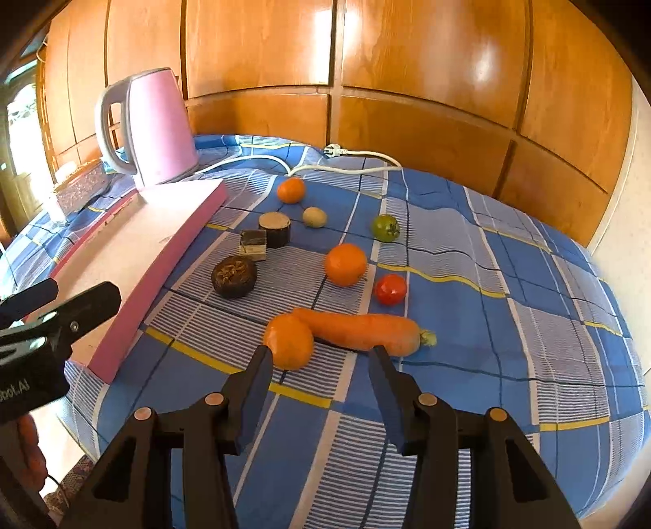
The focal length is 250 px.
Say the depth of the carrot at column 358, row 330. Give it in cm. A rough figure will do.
17
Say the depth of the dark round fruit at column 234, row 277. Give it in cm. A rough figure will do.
20
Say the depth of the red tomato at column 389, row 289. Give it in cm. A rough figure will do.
21
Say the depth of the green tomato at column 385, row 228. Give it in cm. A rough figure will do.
27
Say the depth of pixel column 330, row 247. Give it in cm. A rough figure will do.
27
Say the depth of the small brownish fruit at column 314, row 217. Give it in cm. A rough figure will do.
29
